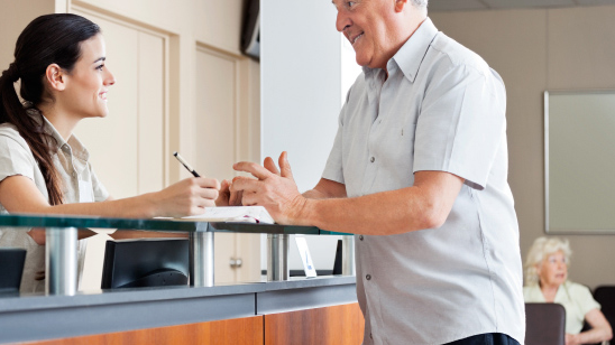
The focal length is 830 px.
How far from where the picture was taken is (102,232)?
5.14 ft

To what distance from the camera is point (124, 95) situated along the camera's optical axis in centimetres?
480

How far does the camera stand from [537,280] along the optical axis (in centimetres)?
601

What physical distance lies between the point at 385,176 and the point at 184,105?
3.67 metres

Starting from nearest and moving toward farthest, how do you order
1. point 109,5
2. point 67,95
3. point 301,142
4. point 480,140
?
point 480,140, point 67,95, point 301,142, point 109,5

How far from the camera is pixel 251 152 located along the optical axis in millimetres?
5998

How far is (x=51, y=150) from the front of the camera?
7.05 feet

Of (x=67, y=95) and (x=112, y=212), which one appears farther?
(x=67, y=95)

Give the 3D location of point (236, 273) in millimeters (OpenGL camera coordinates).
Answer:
(-500, -713, -5855)

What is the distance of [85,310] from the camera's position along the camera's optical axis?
137 centimetres

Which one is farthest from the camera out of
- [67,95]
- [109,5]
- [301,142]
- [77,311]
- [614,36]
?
[614,36]

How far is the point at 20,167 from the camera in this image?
197cm

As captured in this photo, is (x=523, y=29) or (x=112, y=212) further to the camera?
(x=523, y=29)

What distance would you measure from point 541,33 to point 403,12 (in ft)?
20.7

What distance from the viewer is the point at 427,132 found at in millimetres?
1619

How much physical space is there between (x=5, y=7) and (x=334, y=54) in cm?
173

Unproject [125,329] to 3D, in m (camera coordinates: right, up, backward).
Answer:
(-0.32, -0.27, -1.45)

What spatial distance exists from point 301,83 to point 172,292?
2143mm

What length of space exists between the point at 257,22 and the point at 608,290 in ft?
11.8

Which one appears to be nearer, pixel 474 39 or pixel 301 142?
pixel 301 142

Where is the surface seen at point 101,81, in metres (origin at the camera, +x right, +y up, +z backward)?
(-0.57, 0.25, -2.31)

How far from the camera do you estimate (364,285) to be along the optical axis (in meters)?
1.80

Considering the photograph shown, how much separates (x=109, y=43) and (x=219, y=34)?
1139 mm
